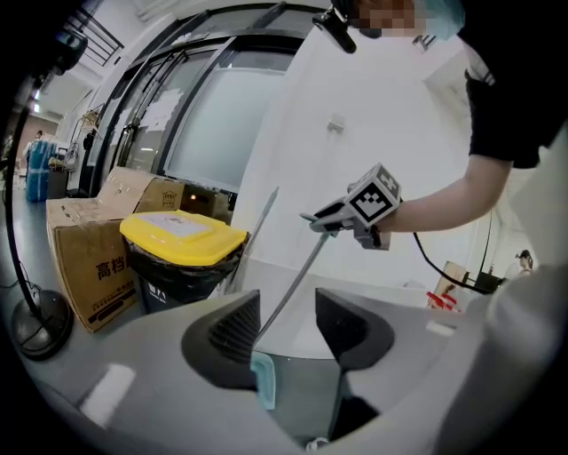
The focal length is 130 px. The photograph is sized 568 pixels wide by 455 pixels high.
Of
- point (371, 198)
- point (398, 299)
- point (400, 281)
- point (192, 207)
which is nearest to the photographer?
point (371, 198)

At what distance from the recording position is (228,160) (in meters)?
0.927

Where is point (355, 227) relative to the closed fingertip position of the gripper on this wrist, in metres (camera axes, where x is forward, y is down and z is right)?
(0.122, -0.050, 0.123)

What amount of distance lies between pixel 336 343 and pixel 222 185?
3.543 ft

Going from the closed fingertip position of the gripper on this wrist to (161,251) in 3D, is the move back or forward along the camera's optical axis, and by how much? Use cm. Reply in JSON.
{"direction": "forward", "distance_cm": 13.4}

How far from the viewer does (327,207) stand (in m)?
0.332

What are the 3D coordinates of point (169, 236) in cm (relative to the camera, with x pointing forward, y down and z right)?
(27.6, 2.7, -28.9)

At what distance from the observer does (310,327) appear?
50.2 centimetres

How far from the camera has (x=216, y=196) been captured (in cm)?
122.8

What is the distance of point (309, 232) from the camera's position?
651mm

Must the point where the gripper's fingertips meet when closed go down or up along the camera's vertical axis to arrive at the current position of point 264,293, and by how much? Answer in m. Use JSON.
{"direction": "down", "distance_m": 0.202}

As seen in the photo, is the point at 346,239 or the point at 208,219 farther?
the point at 346,239

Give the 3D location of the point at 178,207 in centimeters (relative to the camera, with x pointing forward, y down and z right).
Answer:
(73.5, -12.2, -69.1)

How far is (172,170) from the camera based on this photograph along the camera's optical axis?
3.059 ft

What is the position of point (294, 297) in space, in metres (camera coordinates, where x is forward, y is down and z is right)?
(0.474, 0.271, 0.035)

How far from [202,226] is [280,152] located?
480 mm

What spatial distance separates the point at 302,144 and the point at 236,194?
0.619 m

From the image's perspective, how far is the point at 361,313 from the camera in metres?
0.053

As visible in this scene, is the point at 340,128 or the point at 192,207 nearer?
the point at 340,128

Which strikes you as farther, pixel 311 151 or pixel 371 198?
pixel 311 151

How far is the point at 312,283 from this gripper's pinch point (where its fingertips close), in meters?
0.399

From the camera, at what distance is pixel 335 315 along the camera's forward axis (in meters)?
0.069

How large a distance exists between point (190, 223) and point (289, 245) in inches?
17.45

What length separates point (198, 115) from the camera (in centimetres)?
86.9

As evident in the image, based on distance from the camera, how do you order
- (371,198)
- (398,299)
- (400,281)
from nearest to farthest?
(371,198) < (398,299) < (400,281)

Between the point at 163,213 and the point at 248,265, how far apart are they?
0.374m

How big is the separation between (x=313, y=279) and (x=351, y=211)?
1.045 feet
